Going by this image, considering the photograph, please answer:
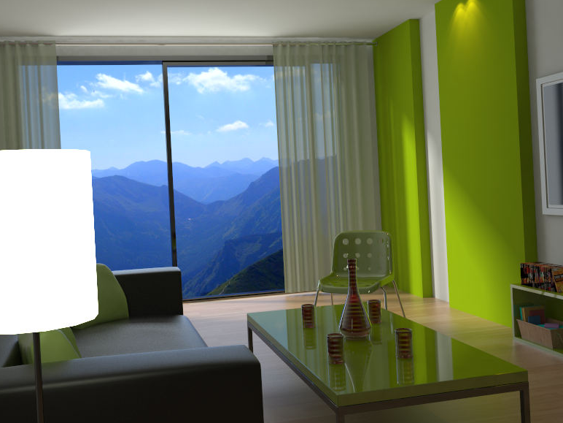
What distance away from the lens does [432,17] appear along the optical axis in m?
5.86

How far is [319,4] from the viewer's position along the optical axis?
17.7 ft

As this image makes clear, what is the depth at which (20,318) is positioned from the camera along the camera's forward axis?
1390 millimetres

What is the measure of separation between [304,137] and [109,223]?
6679mm

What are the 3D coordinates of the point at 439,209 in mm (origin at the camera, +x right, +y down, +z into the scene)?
(1447, -22, 5975)

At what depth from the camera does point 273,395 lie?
354 centimetres

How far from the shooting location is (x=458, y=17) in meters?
5.24

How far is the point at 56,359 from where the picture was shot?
204cm

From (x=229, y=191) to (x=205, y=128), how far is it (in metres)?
1.32

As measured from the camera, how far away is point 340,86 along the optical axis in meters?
6.76

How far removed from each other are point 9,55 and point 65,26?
684mm

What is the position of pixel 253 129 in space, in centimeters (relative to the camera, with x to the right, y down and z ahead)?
(-56, -162, 1272)

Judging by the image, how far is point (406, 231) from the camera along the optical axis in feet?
21.1

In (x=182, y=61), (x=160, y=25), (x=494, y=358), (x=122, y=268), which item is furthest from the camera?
(x=122, y=268)

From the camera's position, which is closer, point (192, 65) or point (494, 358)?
point (494, 358)

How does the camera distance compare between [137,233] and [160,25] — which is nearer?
[160,25]

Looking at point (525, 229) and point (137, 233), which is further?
point (137, 233)

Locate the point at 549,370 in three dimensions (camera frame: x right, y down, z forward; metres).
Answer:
(1.53, 0.91, 3.77)

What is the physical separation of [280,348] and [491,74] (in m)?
2.82

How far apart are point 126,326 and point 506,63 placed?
319 centimetres

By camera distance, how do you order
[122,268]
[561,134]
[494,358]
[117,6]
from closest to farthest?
[494,358], [561,134], [117,6], [122,268]

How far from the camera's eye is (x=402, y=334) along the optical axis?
289cm

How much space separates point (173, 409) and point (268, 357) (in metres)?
2.50
